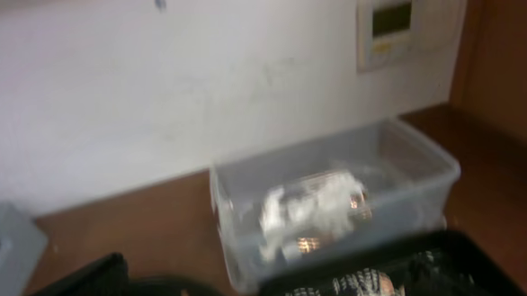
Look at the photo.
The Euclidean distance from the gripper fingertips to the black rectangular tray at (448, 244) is 0.379 m.
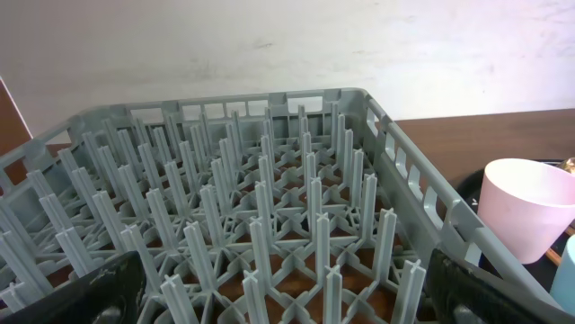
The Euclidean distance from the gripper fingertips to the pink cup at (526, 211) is 0.252 m.
